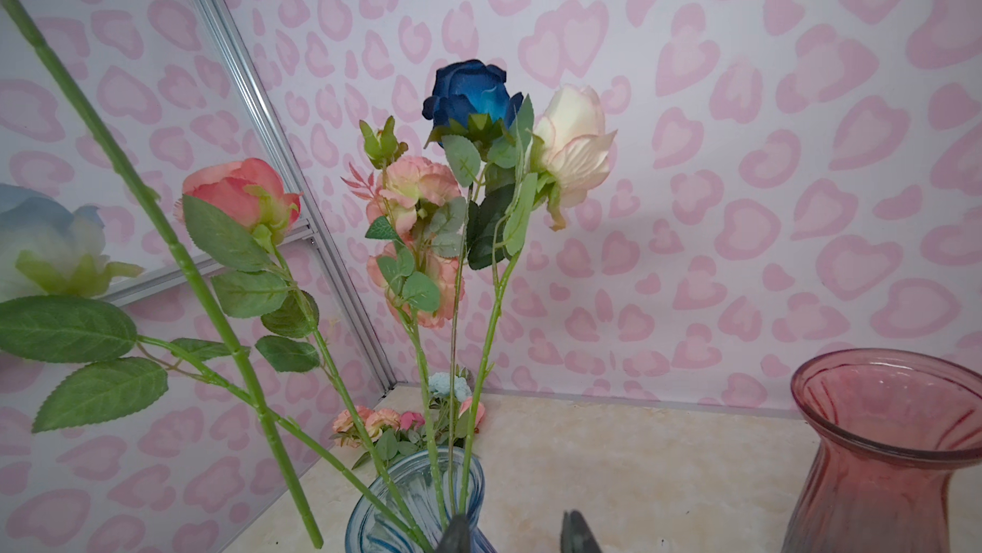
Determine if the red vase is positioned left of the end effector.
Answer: no
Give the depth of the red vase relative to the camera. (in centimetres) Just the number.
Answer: 24.2
